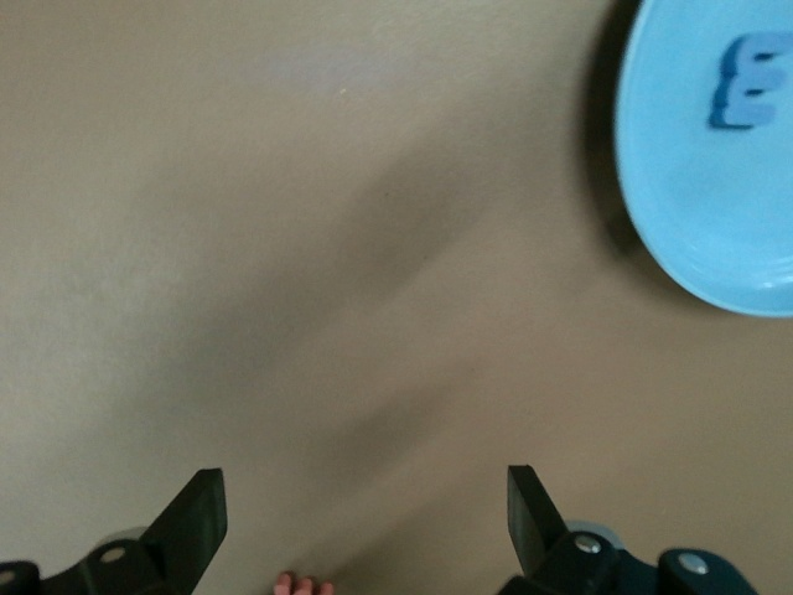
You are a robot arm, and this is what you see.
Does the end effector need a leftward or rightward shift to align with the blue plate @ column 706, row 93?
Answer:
right
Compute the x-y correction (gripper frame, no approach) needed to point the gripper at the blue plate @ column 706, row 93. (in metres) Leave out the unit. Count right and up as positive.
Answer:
(0.145, 0.144)
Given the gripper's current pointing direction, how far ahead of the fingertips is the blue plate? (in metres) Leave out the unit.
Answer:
0.059
